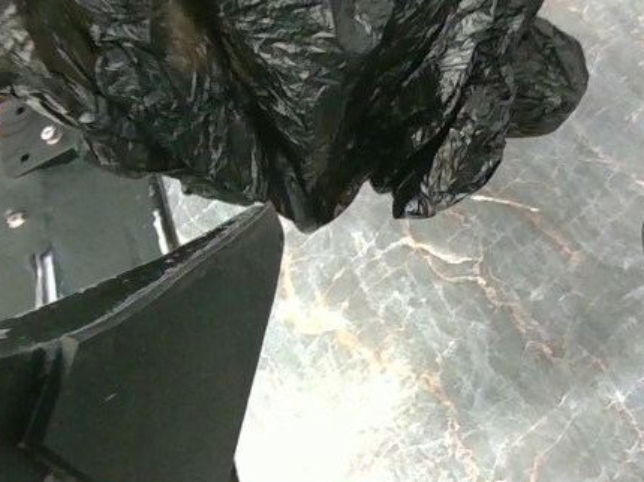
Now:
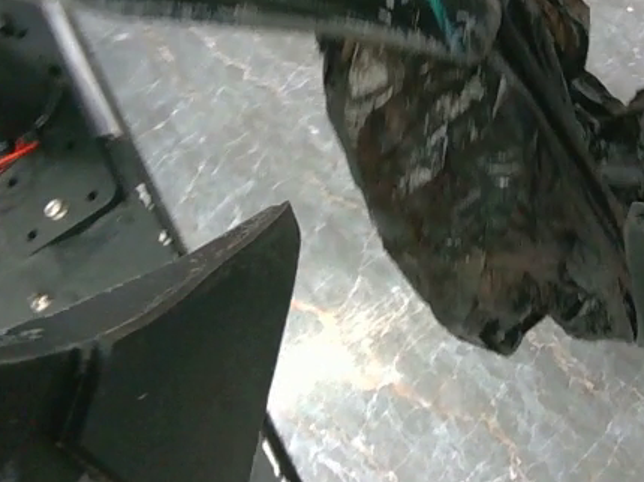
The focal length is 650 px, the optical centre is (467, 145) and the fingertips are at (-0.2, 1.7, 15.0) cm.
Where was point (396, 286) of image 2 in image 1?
[357, 232]
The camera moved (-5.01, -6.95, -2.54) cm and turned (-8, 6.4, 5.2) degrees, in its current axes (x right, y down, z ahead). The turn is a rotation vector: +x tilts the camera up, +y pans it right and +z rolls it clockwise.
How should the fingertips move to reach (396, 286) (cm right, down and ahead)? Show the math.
Match in image 1: (357, 232)
Lens distortion: small
With the camera's turn undone = (357, 232) rotated by (8, -6.4, -5.2) degrees = (286, 155)
Parallax in y = 155 - 286 = -131 px
Pixels from centre = 155 - 145 = 10 px
Depth = (focal length · move down - pixels from centre · move ahead) / parallax = (650 · (-6.95) - 10 · (-2.54)) / (-131) = (-4517.5 - (-25.4)) / (-131) = -4492.1 / (-131) = 34.3 cm
Right of the camera = (x - centre x) · depth / focal length = (396 - 467) · 34.3 / 650 = -3.7 cm
Down from the camera = (y - centre y) · depth / focal length = (286 - 145) · 34.3 / 650 = 7.4 cm
From the fingertips = (right, down, depth) - fingertips = (-3.7, 7.4, 34.3) - (-0.2, 1.7, 15.0) = (-3.5, 5.7, 19.3) cm
Between the fingers? no
